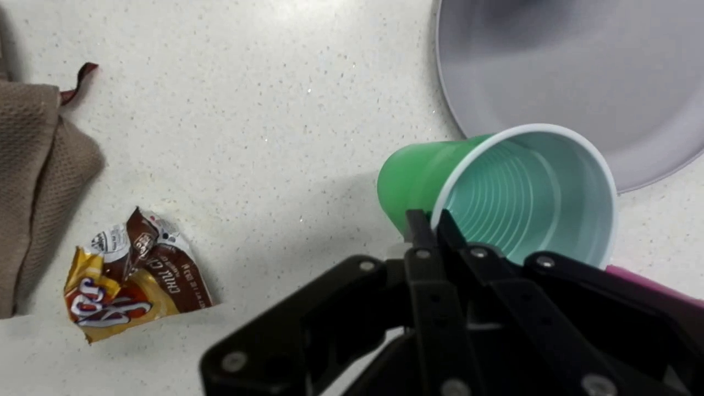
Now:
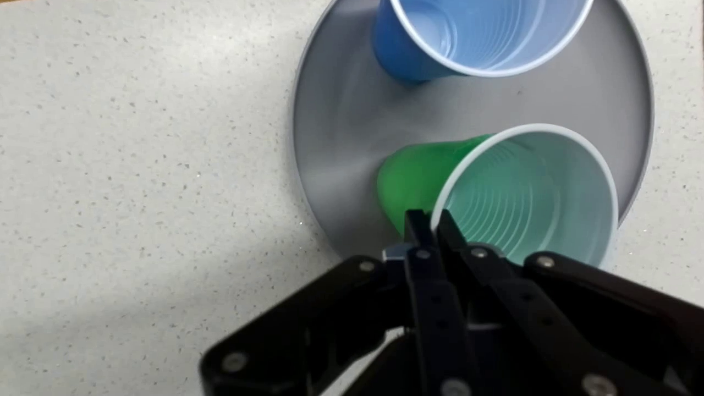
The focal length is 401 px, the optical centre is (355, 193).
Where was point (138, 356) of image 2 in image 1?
[296, 215]
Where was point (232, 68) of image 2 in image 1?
out of view
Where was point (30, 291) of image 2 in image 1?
[221, 155]
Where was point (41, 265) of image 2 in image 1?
[230, 135]
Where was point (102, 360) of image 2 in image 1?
[269, 215]
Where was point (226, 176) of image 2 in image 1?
[375, 67]
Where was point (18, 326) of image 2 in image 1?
[211, 183]
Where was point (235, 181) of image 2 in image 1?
[382, 73]
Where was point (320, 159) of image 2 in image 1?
[456, 54]
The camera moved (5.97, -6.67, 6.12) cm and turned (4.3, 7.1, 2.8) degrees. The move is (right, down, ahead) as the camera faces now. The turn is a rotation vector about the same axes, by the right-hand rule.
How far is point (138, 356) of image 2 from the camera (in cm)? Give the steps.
Same point in image 1: (296, 215)
Lens distortion: small
Corrected for the turn = (296, 215) rotated by (-4.3, -7.1, -2.8) degrees = (245, 251)
Disparity in x = 245 − 138 = 107 px
Pixels from centre = 245 − 355 = -110 px
Depth = (focal length × move right − pixels from centre × move ahead) ÷ disparity = (401 × 5.97 − (-110) × 6.12) ÷ 107 = (2393.97 − (-673.2)) ÷ 107 = 3067.17 ÷ 107 = 28.7 cm
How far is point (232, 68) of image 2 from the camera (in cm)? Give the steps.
Same point in image 1: out of view, so can't triangulate
Depth by eye ≈ 26.9 cm
